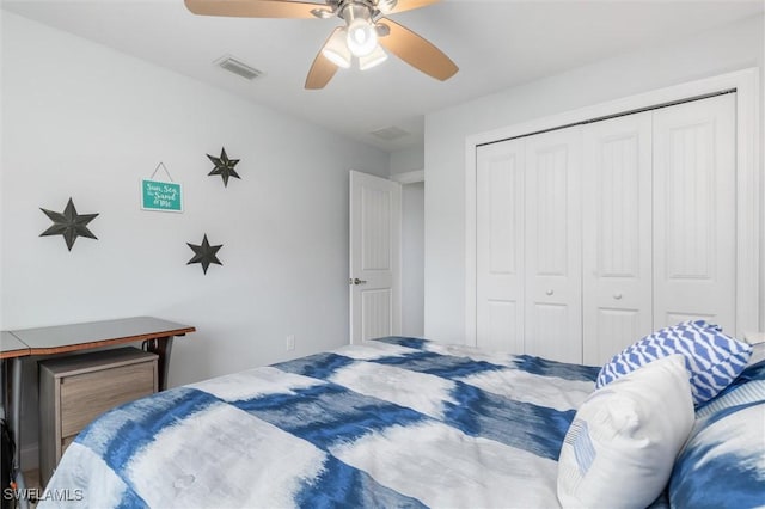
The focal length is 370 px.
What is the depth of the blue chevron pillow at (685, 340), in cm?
91.1
